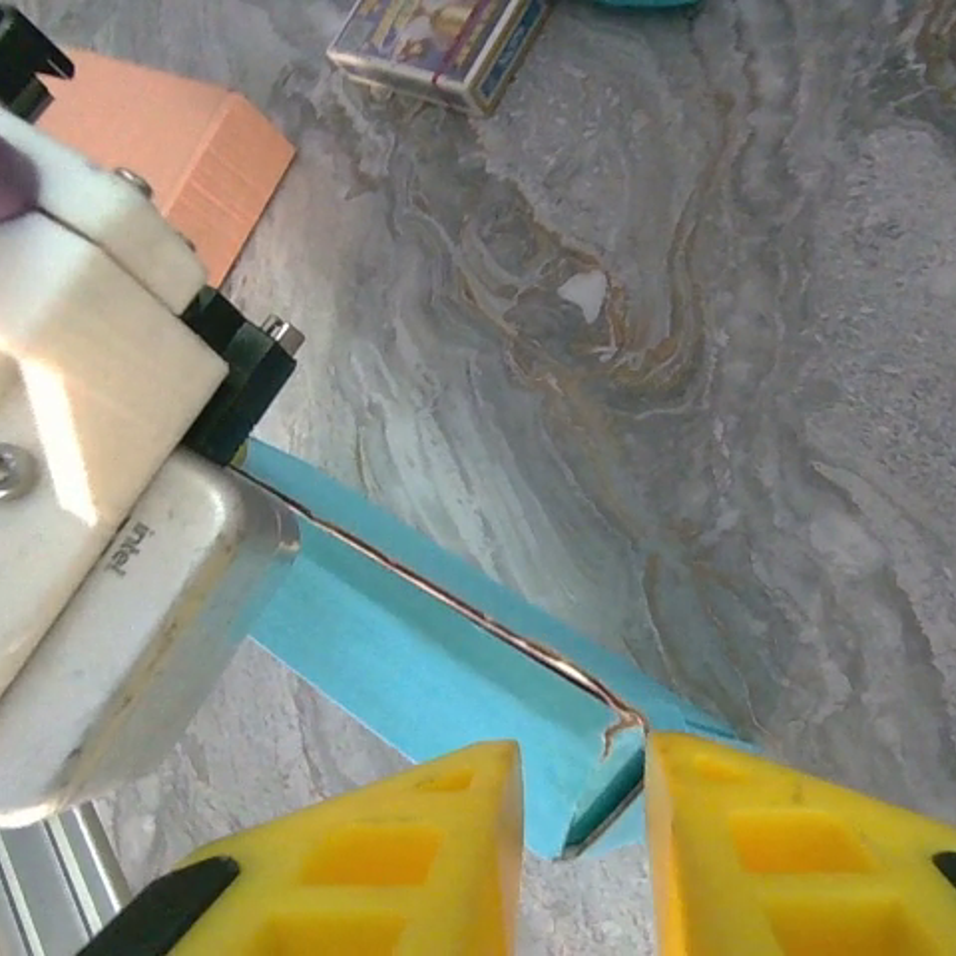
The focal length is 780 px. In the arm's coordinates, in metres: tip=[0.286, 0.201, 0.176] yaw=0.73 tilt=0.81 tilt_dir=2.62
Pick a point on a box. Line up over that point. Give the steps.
Box: pixel (451, 54)
Spot straight below the gripper: (748, 744)
Offset right in the picture ~ -0.096 m
Offset up in the picture ~ 0.279 m
Picture right, in the arm's axes = (cos(yaw), sin(yaw)) = (cos(0.73), sin(0.73)) = (0.745, 0.667)
Picture up, in the arm's axes = (-sin(yaw), cos(yaw)) = (-0.667, 0.745)
Move = offset right * picture right + offset up * picture up = -0.096 * (0.745, 0.667) + 0.279 * (-0.667, 0.745) = (-0.258, 0.144) m
Goal = tip + move = (0.286, 0.201) + (-0.258, 0.144) = (0.028, 0.345) m
Length of the move = sqrt((-0.258)**2 + 0.144**2) = 0.295 m
Lined up to begin with (within 0.02 m)? 0.295 >= 0.02, so no
